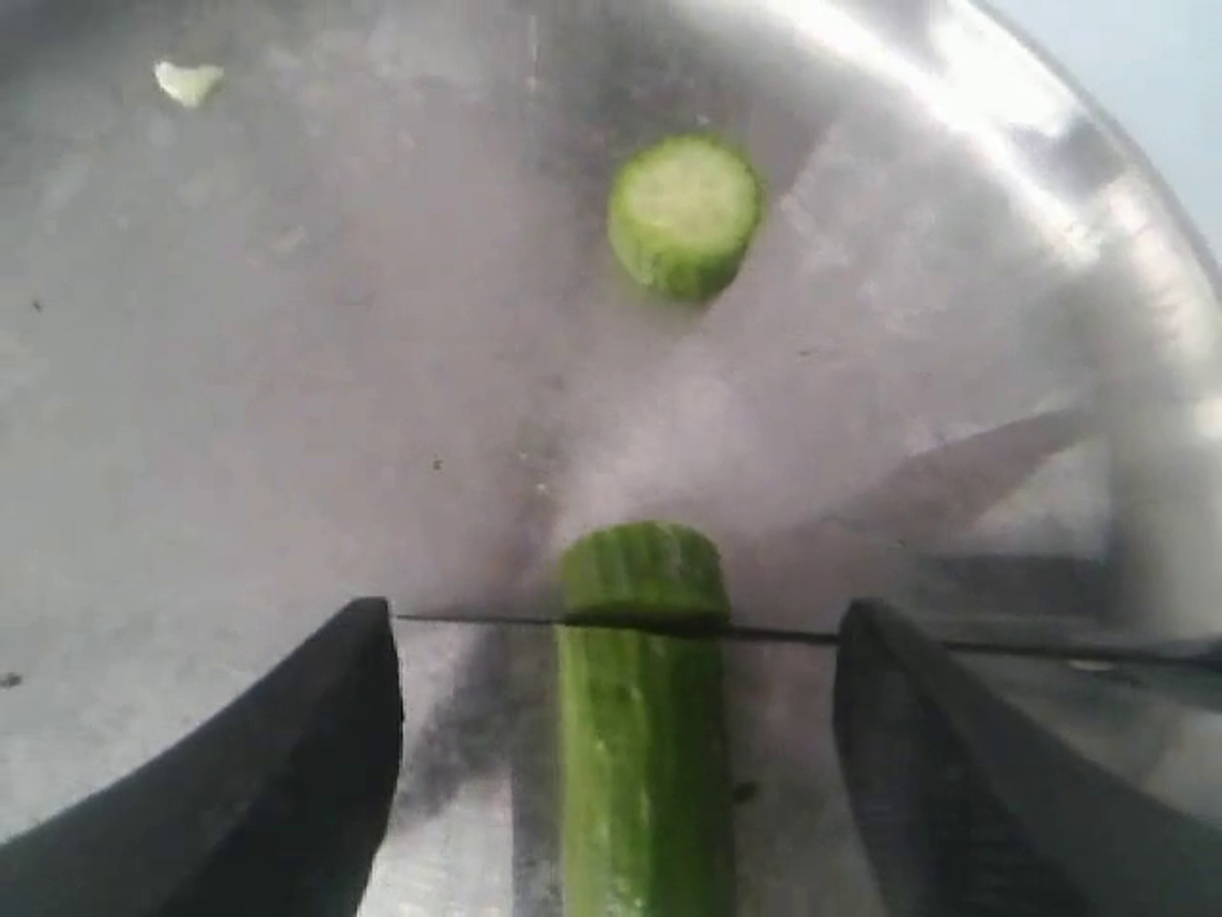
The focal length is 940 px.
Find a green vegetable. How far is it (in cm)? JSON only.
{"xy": [648, 744], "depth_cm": 12.7}
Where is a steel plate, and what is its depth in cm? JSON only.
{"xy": [285, 383], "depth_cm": 16.2}
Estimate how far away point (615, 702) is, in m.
0.13
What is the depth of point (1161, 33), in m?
0.20
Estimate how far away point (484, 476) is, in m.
0.16
